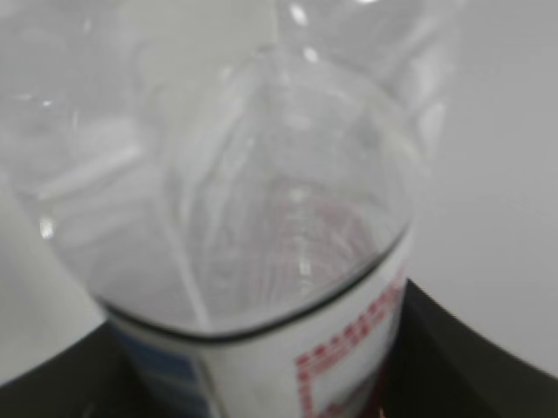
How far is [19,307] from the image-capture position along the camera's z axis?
22.0cm

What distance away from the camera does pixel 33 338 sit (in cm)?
22.7

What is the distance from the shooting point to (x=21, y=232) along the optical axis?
8.86 inches

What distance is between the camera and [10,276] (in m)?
0.217

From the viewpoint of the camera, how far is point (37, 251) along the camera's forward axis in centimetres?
23.4

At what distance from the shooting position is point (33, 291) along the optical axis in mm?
229

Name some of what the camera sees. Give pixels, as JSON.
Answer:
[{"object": "bottle", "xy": [262, 219]}]

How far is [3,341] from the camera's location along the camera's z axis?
20.9 cm

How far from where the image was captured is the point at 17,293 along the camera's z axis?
0.220 m
